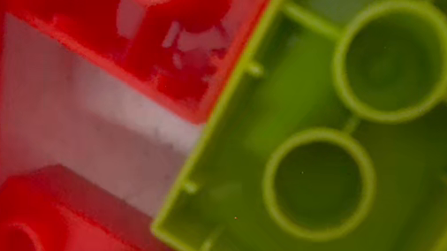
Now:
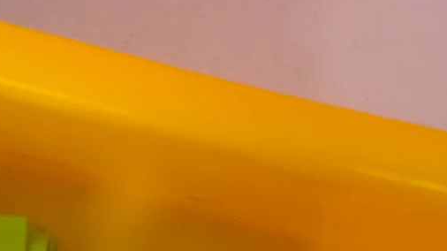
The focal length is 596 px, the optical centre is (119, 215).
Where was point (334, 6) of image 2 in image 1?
out of view
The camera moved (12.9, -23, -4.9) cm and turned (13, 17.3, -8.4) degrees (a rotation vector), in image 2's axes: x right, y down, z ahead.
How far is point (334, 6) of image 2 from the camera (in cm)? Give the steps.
In image 1: out of view, so can't triangulate
Depth ~ 17.4 cm
